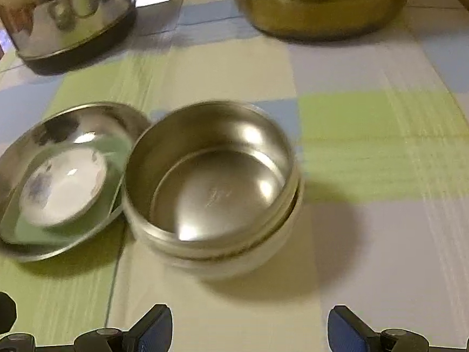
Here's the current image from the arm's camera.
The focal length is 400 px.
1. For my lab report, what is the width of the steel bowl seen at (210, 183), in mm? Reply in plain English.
Measured across, the steel bowl seen at (210, 183) comes to 116 mm.
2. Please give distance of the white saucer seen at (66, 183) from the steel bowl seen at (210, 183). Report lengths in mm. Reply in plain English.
Taking depth into account, the white saucer seen at (66, 183) and the steel bowl seen at (210, 183) are 195 mm apart.
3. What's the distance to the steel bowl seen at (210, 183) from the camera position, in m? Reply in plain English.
The distance from the camera to the steel bowl seen at (210, 183) is 0.299 m.
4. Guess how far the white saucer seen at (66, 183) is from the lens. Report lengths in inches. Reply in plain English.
The z-distance from the camera to the white saucer seen at (66, 183) is 15.7 in.
